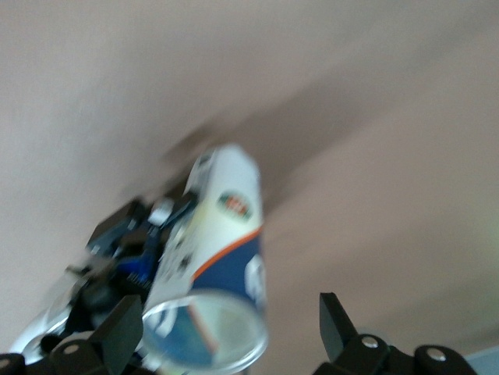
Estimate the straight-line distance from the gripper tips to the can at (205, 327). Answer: 1.6 inches
